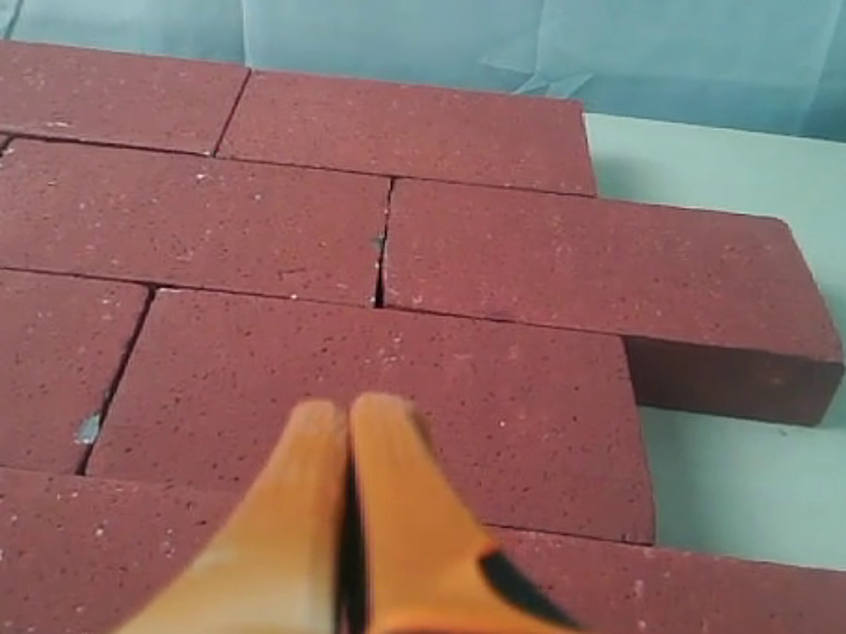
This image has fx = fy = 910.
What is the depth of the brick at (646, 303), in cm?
46.8
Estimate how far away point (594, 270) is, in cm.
50.2
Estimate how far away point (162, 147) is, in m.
0.576
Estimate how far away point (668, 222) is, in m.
0.540
